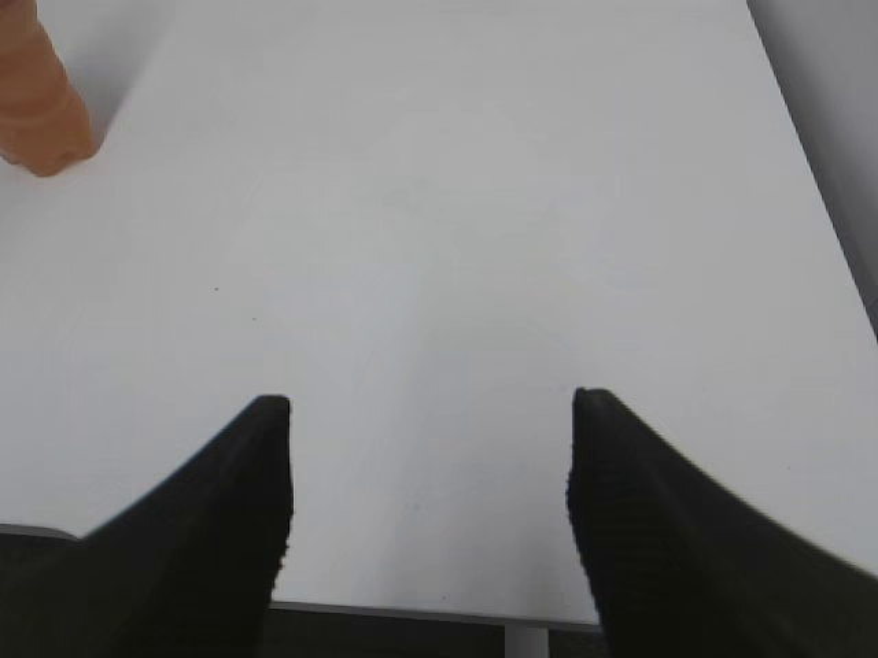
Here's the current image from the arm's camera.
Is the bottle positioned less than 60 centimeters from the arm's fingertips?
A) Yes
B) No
A

